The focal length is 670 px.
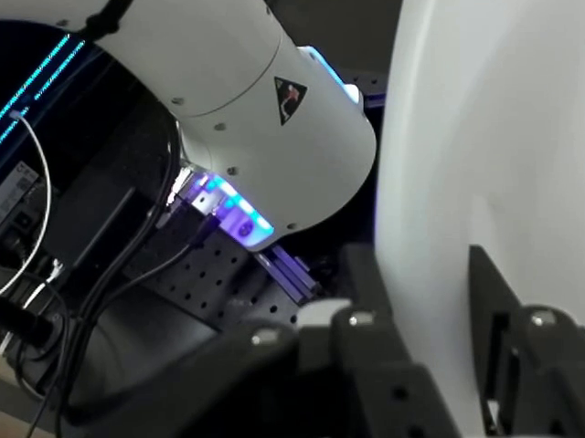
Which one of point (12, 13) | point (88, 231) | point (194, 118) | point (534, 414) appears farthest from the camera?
point (88, 231)

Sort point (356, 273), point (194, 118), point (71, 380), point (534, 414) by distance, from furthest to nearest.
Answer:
point (71, 380)
point (194, 118)
point (356, 273)
point (534, 414)

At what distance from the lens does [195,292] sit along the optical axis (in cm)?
63.6

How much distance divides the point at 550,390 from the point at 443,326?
0.051 m

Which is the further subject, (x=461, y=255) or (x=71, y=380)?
(x=71, y=380)

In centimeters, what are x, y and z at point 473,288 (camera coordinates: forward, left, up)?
(15.0, -4.0, -1.6)

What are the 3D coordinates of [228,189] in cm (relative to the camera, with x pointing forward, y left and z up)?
(58.1, 5.6, 2.6)

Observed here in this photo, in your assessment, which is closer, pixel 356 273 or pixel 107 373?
pixel 356 273

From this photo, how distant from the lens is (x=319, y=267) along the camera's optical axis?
1.836 feet

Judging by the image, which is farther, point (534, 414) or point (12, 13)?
point (12, 13)

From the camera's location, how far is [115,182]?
760 mm

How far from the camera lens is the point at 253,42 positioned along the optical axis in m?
0.480

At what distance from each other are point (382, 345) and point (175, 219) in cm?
51.1

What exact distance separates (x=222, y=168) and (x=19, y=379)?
36.5cm

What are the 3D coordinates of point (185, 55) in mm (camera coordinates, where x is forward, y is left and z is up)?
(462, 74, 113)

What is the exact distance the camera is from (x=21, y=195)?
813 millimetres

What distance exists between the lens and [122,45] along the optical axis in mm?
449

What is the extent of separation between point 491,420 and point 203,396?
0.231ft

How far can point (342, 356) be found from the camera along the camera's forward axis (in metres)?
0.115

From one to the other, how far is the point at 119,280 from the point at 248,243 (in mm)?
176

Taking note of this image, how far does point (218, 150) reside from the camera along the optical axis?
52.1 centimetres

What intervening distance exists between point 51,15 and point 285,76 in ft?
0.557

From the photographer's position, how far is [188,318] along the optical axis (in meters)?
0.636
